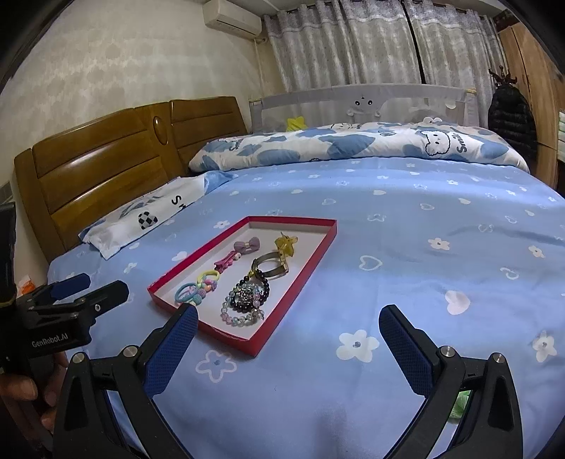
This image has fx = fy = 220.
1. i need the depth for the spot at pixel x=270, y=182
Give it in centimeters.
Somewhere near 78 cm.
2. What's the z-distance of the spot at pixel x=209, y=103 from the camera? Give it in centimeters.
I'd estimate 128 cm.
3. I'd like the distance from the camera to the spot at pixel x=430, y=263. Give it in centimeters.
Depth: 27 cm.
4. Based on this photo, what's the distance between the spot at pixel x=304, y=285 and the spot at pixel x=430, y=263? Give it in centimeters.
Approximately 19 cm.
